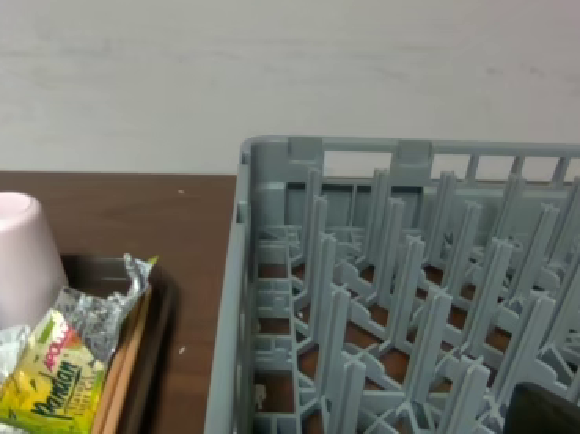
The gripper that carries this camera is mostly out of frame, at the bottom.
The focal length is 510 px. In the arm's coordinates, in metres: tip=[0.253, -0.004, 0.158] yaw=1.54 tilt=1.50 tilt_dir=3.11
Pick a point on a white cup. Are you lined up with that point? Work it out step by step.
White cup: pixel (8, 255)
Going straight down, the gripper lands: below the image
Error right in the image ~ -0.159 m
Error up in the image ~ 0.219 m
Image right, in the arm's axes = (cos(yaw), sin(yaw)) = (cos(1.54), sin(1.54)) = (0.031, 1.000)
Image up, in the arm's axes = (-sin(yaw), cos(yaw)) = (-1.000, 0.031)
Move = error right * image right + error up * image up = -0.159 * (0.031, 1.000) + 0.219 * (-1.000, 0.031) = (-0.224, -0.152) m
Goal = tip + move = (0.253, -0.004) + (-0.224, -0.152) = (0.029, -0.156) m
Length of the move = sqrt((-0.224)**2 + (-0.152)**2) = 0.271 m
Lined up (within 0.02 m)? 0.271 >= 0.02, so no
